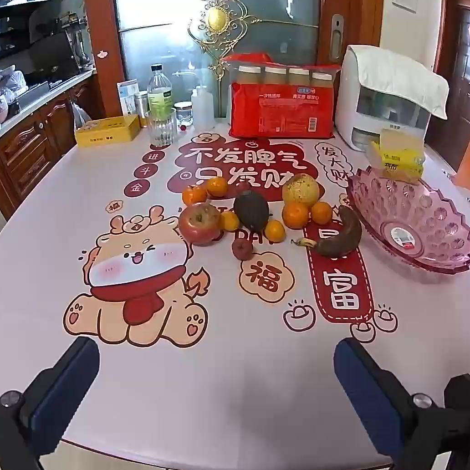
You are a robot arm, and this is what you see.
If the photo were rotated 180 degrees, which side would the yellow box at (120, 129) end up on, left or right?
right

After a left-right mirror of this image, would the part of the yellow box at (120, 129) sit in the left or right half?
right

